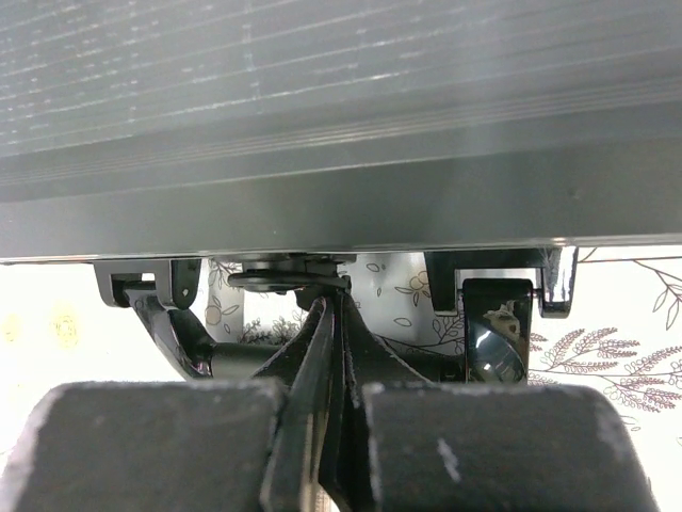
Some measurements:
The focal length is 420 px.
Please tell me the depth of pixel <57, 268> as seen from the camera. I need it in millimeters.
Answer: 220 millimeters
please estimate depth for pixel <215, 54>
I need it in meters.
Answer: 0.065 meters
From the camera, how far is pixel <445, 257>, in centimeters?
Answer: 11.4 centimeters
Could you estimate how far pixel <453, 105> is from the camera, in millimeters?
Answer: 56 millimeters
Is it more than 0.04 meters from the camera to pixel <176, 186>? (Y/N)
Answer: Y
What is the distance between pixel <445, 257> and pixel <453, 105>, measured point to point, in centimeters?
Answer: 6.3 centimeters
